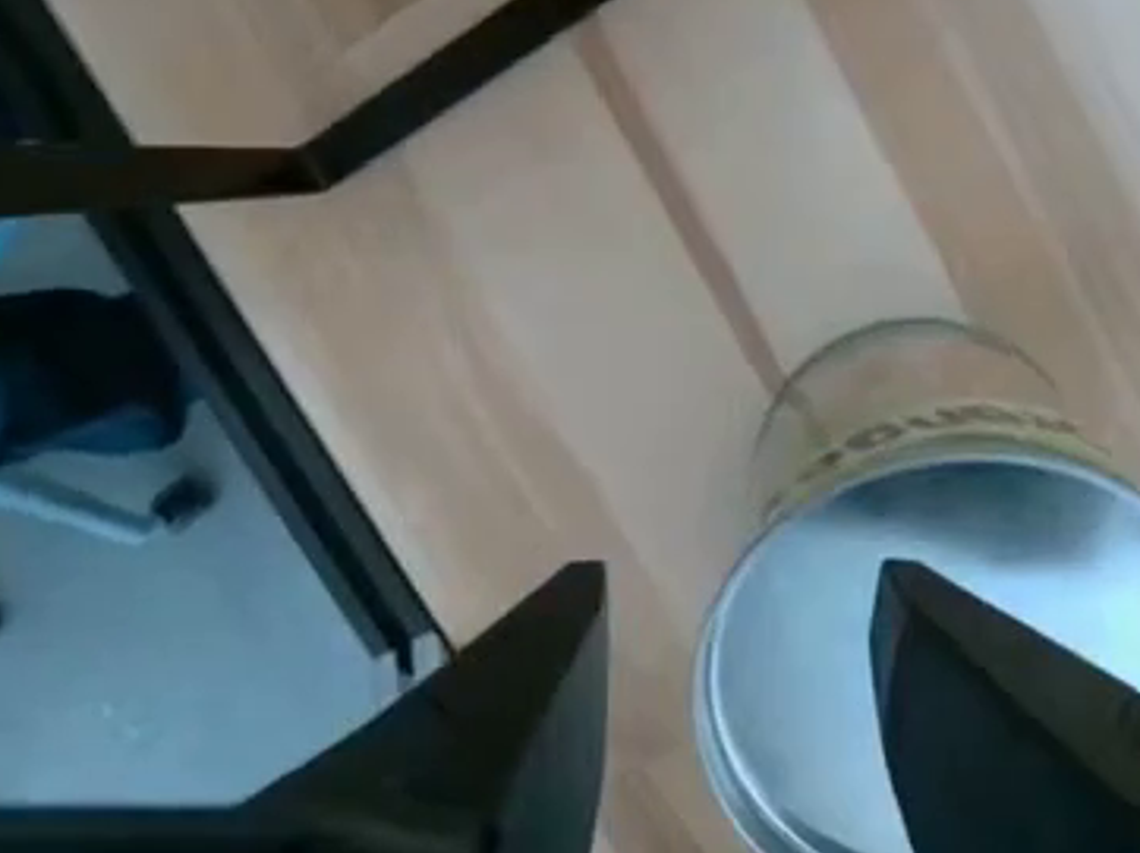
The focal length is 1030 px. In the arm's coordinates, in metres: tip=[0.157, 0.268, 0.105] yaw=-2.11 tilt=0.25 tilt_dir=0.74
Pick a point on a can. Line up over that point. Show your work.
Can: pixel (930, 464)
Spot straight below the gripper: (816, 393)
Offset right in the picture: about 0.020 m
Offset up in the picture: about 0.007 m, after correcting for the viewing angle (in raw pixels, the point is below the landing spot)
Picture right, in the arm's axes = (cos(yaw), sin(yaw)) = (cos(-2.11), sin(-2.11)) = (-0.513, -0.858)
Picture up, in the arm's axes = (-sin(yaw), cos(yaw)) = (0.858, -0.513)
Move = offset right * picture right + offset up * picture up = 0.020 * (-0.513, -0.858) + 0.007 * (0.858, -0.513) = (-0.004, -0.021) m
New position = tip + move = (0.157, 0.268) + (-0.004, -0.021) = (0.153, 0.247) m
Length of the move = sqrt((-0.004)^2 + (-0.021)^2) = 0.021 m
Lined up already (within 0.02 m)? 0.021 >= 0.02, so no
